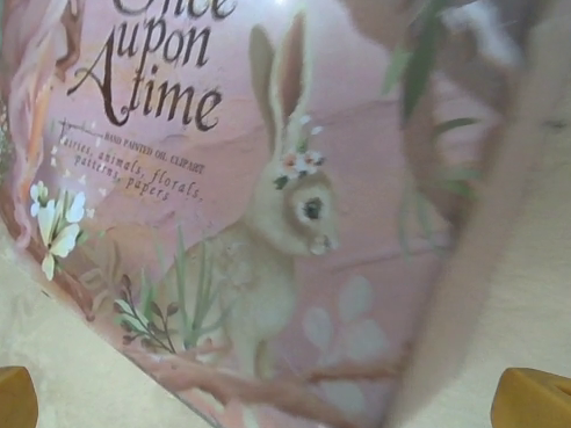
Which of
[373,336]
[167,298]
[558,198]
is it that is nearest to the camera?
[373,336]

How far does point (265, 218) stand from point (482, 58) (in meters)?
0.051

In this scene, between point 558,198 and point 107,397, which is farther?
point 107,397

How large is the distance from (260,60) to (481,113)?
0.050 metres

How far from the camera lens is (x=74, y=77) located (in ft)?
0.481

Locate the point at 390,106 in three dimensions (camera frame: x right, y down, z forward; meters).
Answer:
(0.019, -0.020, 0.086)

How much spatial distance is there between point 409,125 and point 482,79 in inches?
0.54

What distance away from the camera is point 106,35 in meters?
0.138

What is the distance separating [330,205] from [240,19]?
52 mm

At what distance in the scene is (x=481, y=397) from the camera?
151 millimetres

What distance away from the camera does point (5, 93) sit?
174 millimetres

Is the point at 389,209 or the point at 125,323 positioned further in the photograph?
the point at 125,323

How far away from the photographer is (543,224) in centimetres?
14.6

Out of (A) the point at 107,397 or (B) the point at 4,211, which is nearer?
(B) the point at 4,211

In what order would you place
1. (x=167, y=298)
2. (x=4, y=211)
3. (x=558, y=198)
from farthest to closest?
1. (x=4, y=211)
2. (x=558, y=198)
3. (x=167, y=298)

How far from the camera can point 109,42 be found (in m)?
0.137

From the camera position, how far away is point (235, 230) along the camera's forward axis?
104 millimetres

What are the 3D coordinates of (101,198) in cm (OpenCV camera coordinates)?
(-5.6, -0.5, 13.4)

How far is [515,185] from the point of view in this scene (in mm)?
152

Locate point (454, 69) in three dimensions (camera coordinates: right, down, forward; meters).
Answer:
(0.029, -0.025, 0.080)

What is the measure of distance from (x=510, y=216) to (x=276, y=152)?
9.3cm

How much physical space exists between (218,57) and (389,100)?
0.047 meters

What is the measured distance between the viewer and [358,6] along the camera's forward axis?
3.59 inches
